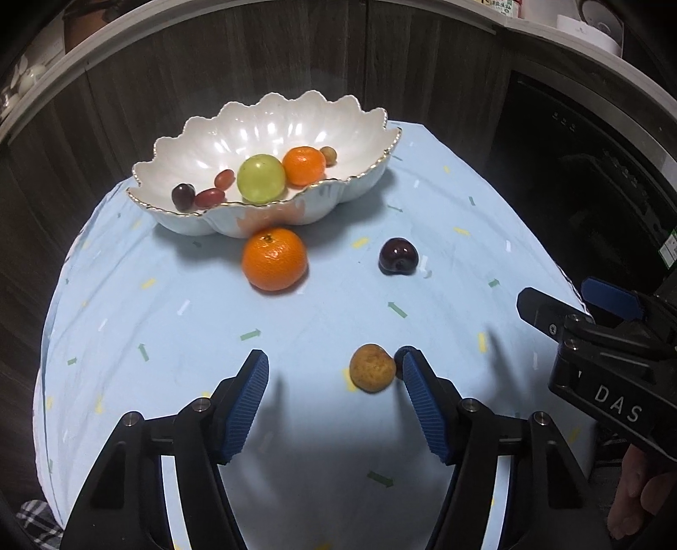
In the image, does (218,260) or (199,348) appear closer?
(199,348)

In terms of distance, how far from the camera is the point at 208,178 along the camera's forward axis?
27.8 cm

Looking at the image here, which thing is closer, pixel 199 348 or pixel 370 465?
pixel 370 465

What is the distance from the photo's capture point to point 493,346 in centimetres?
15.8

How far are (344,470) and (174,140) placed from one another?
0.38 m

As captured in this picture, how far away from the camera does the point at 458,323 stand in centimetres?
17.0

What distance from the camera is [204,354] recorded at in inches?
6.29

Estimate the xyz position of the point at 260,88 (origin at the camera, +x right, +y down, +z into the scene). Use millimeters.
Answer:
(-154, -408, 400)

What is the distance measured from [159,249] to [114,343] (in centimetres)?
10.3

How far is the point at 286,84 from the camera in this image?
1.344 feet

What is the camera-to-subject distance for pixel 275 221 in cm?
17.9

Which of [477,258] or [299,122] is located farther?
[299,122]

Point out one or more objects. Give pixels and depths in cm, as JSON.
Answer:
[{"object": "green fruit", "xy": [260, 178], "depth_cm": 21.5}, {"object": "brown round fruit", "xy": [371, 367], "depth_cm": 13.7}, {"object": "dark plum", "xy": [398, 256], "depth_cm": 18.5}, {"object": "white scalloped bowl", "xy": [296, 123], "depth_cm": 31.1}]

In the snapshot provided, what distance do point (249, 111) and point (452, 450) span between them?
41.9cm

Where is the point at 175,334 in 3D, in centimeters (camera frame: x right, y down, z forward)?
(-12.0, 3.4, 16.7)

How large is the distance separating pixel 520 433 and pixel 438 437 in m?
0.03

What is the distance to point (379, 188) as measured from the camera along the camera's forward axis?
10.27 inches

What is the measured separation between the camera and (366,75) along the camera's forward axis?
1.390 ft
